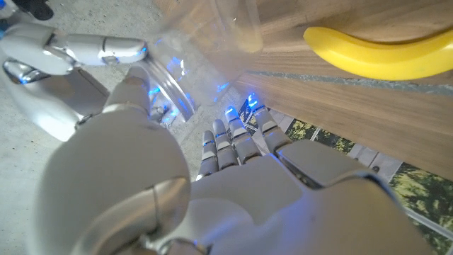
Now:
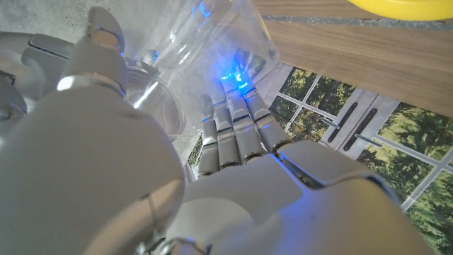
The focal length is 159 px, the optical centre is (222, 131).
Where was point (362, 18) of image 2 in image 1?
[345, 78]
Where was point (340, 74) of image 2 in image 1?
[337, 128]
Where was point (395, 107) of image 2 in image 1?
[398, 167]
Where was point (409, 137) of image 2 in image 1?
[419, 202]
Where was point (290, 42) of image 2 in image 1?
[288, 95]
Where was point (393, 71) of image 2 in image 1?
[387, 129]
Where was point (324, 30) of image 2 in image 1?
[315, 86]
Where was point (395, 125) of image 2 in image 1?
[401, 187]
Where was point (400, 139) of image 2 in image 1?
[409, 203]
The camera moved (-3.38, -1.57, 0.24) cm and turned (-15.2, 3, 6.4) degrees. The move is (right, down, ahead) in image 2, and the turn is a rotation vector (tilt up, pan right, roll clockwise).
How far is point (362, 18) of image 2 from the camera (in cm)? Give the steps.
In image 1: (345, 78)
Lens distortion: small, but non-square pixels can throw off triangulation
Estimated depth ≈ 25.1 cm
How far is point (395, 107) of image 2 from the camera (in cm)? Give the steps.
In image 1: (398, 167)
Lens distortion: small
Corrected for the turn = (398, 167) rotated by (15.2, -3, -6.4) degrees = (380, 105)
Parallax in x = 380 - 395 = -15 px
Pixels from centre = 380 - 222 = 158 px
Depth = (focal length * move right - pixels from centre * move ahead) / parallax = (159 * (-3.38) - 158 * 0.24) / (-15) = (-537.42 - 37.92) / (-15) = -575.34 / (-15) = 38.4 cm
